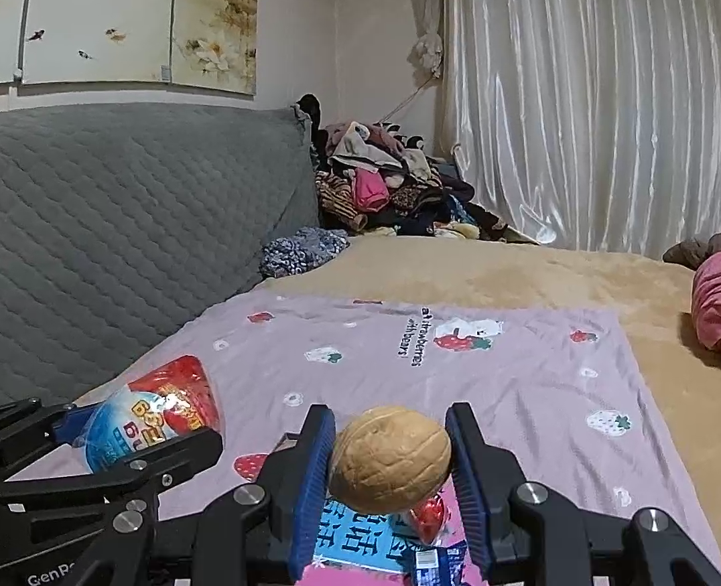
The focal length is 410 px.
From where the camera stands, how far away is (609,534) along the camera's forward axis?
0.058m

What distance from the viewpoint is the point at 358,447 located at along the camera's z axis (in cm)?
9.6

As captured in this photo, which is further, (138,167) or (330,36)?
(330,36)

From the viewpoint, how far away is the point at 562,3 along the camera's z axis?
1883mm

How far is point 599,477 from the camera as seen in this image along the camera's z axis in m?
0.425

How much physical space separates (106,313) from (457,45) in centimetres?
241.4

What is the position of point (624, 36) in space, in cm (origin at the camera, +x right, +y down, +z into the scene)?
(163.7, -167.9, 184.0)

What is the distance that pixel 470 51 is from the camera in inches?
85.86

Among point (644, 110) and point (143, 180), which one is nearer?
point (143, 180)

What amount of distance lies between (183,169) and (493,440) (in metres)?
1.030

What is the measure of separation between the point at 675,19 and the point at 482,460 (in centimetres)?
319.4

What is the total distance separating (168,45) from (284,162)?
2.206 ft

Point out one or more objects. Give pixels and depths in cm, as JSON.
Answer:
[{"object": "grey headboard", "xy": [61, 230], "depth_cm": 67.5}, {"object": "tan walnut", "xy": [392, 459], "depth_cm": 9.1}, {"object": "blue wrapped snack", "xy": [436, 573], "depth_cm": 32.9}, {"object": "pink book", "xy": [369, 564], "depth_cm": 37.0}, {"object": "red wrapped sweet", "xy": [427, 515], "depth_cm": 38.5}]

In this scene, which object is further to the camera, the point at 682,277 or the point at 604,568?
the point at 682,277

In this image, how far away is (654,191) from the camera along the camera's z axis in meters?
2.144

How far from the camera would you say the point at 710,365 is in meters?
0.626

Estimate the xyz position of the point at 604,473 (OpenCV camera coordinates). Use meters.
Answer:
(0.320, 0.238, 0.436)

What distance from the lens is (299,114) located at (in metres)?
1.793
